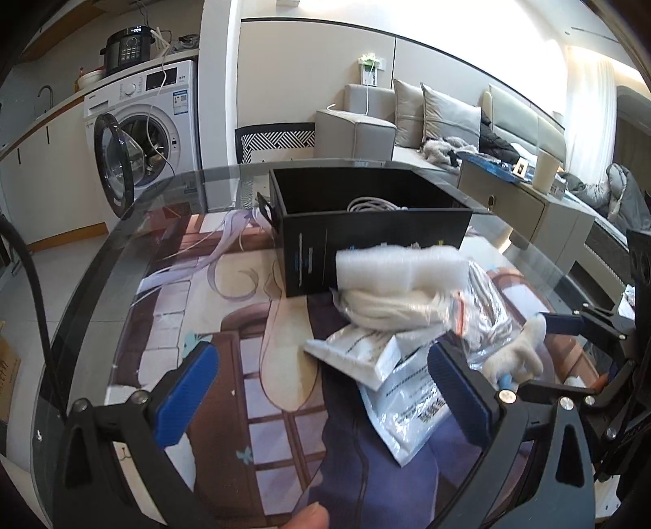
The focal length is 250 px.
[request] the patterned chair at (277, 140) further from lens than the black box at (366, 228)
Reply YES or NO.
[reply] YES.
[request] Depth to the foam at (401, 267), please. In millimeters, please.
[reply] It's roughly 158 millimeters from the lens.
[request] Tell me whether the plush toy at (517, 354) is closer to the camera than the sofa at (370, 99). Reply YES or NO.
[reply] YES.
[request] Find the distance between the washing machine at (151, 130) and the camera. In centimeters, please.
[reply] Looks like 78.7 centimeters.
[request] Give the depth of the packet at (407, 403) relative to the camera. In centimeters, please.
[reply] Depth: 12.7 centimeters.
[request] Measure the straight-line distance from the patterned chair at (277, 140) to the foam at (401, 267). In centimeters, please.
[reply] About 160.8 centimeters, straight-line.
